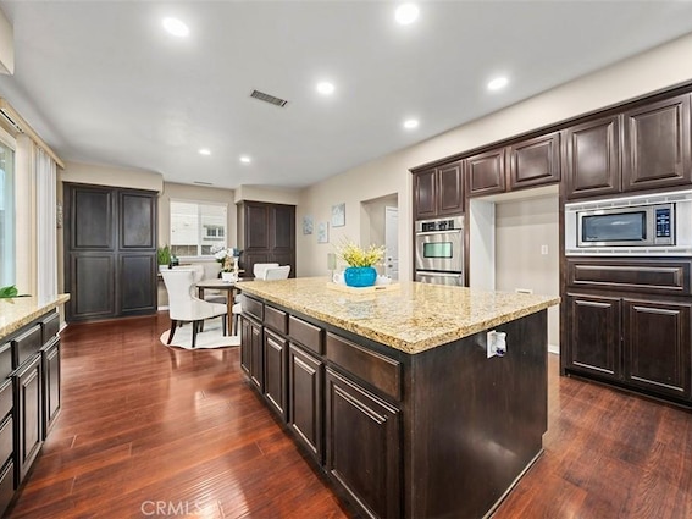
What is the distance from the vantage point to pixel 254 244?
281 inches

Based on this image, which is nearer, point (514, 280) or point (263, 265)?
point (514, 280)

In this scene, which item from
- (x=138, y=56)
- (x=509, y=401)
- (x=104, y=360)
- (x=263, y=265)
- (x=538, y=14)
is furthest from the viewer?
(x=263, y=265)

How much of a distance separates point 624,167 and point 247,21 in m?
3.09

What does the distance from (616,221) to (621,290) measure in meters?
0.57

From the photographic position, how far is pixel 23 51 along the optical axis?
7.68 ft

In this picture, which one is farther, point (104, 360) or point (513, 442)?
point (104, 360)

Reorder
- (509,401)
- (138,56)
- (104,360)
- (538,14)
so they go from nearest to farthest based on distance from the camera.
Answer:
(509,401) → (538,14) → (138,56) → (104,360)

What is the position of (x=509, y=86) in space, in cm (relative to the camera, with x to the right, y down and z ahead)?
(151, -161, 288)

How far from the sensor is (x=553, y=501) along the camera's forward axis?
1.49 m

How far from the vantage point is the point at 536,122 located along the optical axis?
305 centimetres

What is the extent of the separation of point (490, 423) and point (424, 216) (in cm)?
326

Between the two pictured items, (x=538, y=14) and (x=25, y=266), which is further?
(x=25, y=266)

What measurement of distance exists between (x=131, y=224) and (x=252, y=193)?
2.39 m

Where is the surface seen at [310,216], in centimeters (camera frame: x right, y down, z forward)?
(-82, -98, 716)

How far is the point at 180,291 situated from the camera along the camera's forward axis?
3.75m

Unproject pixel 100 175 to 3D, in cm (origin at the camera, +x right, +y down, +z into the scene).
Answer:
(-426, -146, 541)

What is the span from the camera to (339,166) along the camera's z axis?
5664 mm

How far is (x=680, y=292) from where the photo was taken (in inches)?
91.5

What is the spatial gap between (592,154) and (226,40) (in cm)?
313

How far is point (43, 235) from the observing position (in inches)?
162

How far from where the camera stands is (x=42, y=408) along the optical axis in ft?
5.81

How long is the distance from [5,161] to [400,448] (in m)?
5.19
